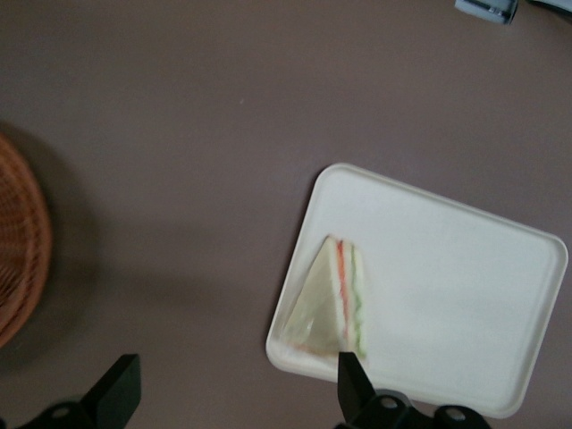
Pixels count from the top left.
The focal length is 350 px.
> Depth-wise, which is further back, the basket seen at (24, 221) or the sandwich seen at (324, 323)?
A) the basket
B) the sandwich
B
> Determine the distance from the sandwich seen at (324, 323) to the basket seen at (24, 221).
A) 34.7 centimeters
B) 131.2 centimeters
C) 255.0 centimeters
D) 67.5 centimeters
A
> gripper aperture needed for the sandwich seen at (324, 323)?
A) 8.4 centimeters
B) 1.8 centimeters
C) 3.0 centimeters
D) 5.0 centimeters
A
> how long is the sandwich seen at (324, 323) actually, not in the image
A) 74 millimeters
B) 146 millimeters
B
